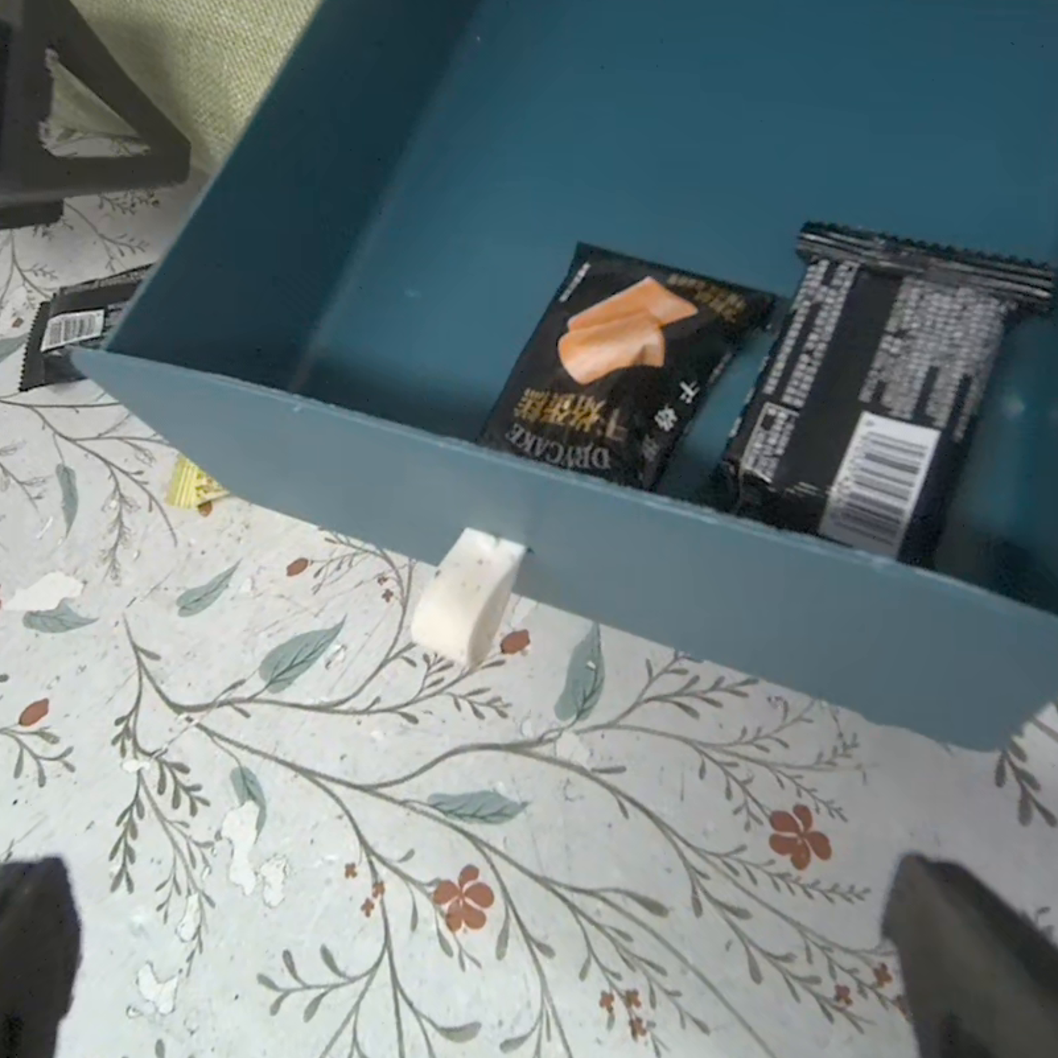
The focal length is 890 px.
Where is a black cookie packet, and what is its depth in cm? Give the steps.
Location: (642, 326)
Edges: (540, 324), (697, 406)
Size in the image = sqrt((697 - 540)^2 + (406 - 324)^2) = 177 px
Actual size ≈ 4.1 cm
Depth = focal length * actual size / size in the image = 890 * 4.1 / 177 = 20.6 cm
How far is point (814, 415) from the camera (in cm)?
18.8
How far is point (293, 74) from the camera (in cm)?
22.6
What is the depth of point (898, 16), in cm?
24.4
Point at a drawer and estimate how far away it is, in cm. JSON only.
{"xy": [687, 57], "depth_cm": 26.2}
